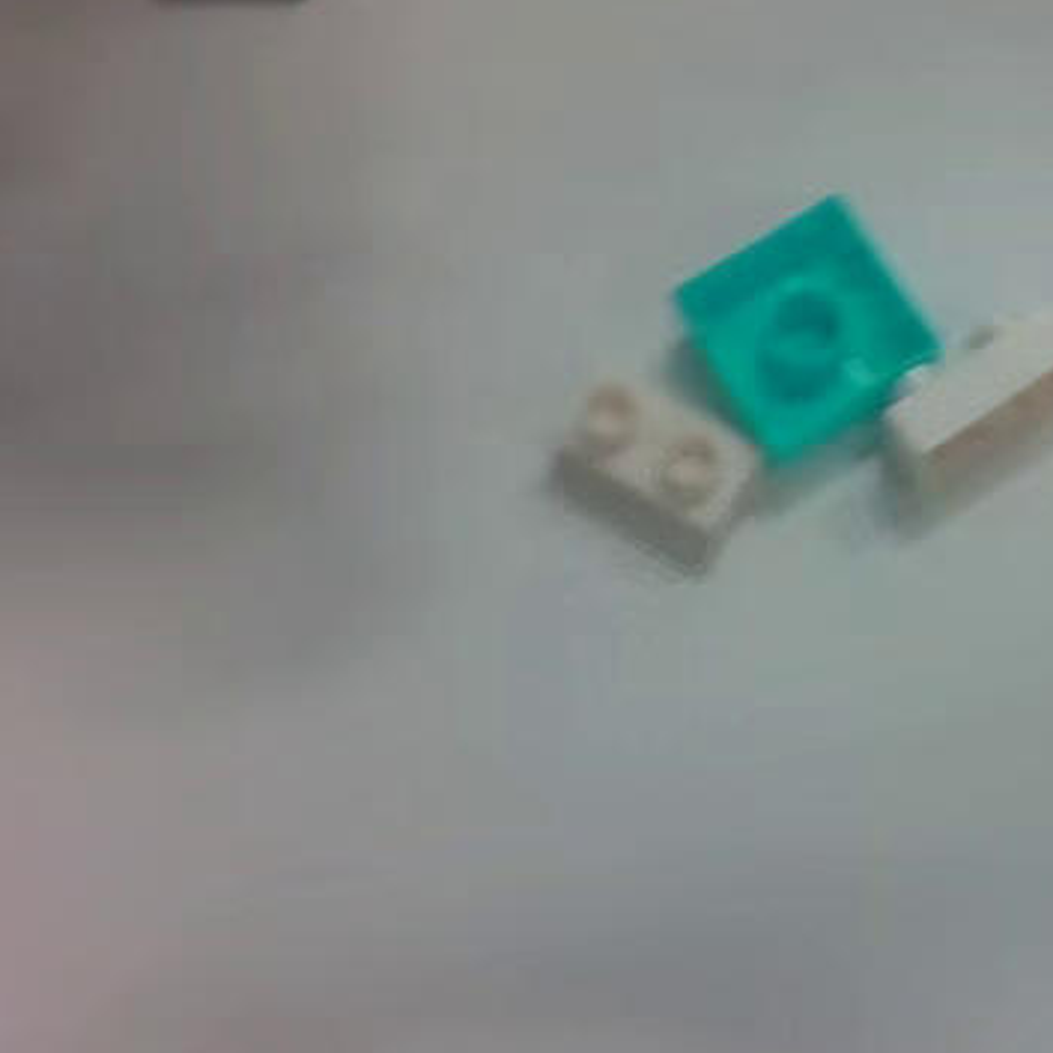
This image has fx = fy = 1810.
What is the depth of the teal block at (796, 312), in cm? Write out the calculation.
Actual span ≈ 3.3 cm
Endpoints: (754, 243), (862, 419)
Span in pixels = sqrt((862 - 754)^2 + (419 - 243)^2) = 206 px
Depth = focal length * actual span / span in pixels = 1810 * 3.3 / 206 = 29.0 cm
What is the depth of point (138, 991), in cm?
27.4
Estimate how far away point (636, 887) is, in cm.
27.3
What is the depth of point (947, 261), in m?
0.298
